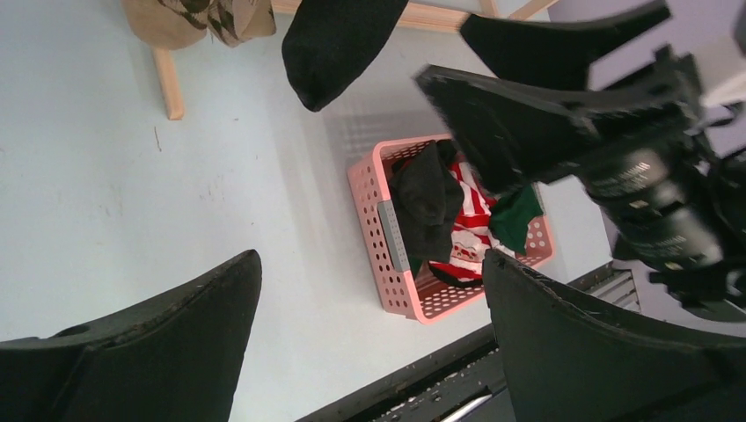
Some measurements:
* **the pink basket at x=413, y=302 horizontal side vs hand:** Right.
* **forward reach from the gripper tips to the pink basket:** 10.3 cm.
